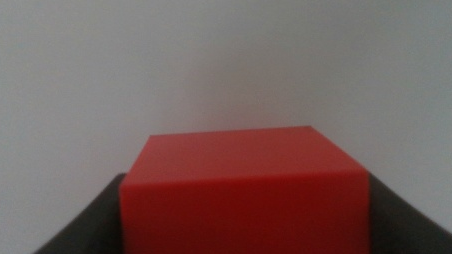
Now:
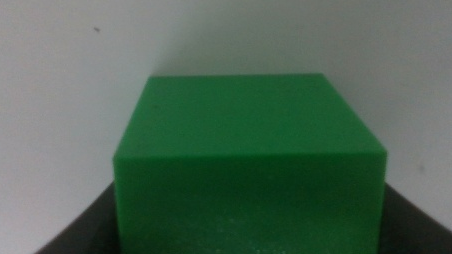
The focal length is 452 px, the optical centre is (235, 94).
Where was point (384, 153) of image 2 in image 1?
moved
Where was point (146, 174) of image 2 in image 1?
moved
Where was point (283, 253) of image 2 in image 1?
out of view
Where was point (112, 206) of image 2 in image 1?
on the gripper
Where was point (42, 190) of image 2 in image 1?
out of view
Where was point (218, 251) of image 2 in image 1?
out of view
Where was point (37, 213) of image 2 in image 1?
out of view
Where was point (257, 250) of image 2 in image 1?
out of view
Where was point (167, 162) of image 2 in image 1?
moved
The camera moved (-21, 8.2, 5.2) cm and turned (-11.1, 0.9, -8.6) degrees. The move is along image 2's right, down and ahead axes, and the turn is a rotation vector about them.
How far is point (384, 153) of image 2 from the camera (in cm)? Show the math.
In image 1: it moved, so can't triangulate
Estimated depth ~ 9.0 cm
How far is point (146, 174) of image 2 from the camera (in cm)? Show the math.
In image 1: it moved, so can't triangulate
Estimated depth ~ 8.5 cm
